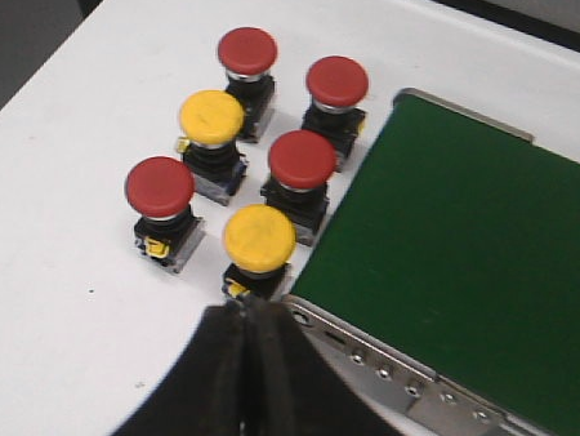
Along the camera's left-right direction, which way would the red button near (157, 183) have to move to get closer to the yellow button near (258, 236): left or right?
Options: right | left
Answer:
right
If the camera photo were rotated 180 degrees, which side of the red button near (157, 183) would the yellow button near (258, 236) appear on: left or right?
Options: left | right
Answer:
left
